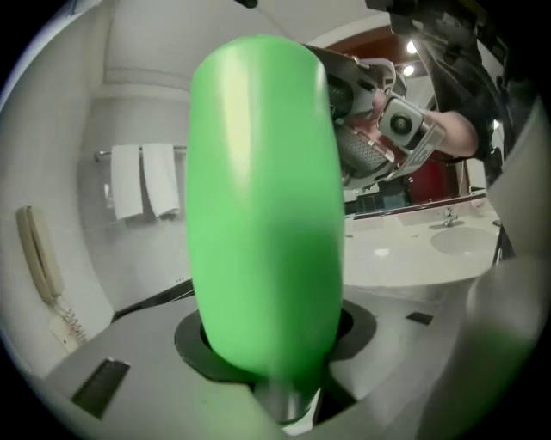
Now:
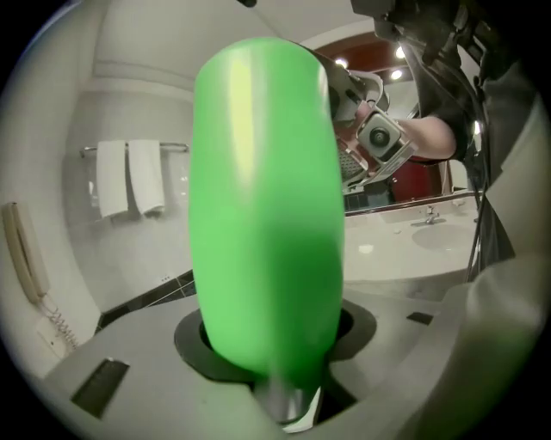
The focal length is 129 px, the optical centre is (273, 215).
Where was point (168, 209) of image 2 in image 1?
[182, 211]
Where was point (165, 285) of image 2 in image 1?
[179, 286]
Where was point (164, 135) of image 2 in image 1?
[178, 138]
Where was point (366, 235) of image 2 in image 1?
[382, 238]
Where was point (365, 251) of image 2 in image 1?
[381, 255]
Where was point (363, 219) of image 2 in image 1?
[380, 221]
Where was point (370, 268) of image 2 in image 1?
[387, 274]
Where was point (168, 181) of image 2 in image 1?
[182, 184]
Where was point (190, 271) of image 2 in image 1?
hidden
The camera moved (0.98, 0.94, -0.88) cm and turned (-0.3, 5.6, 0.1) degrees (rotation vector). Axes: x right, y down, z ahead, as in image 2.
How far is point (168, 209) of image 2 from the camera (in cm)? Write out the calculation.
In image 1: (182, 211)
Lens distortion: too large to triangulate
Estimated depth ≈ 60.6 cm
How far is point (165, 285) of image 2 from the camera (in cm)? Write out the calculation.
In image 1: (179, 286)
Lens distortion: too large to triangulate
Estimated depth ≈ 51.8 cm
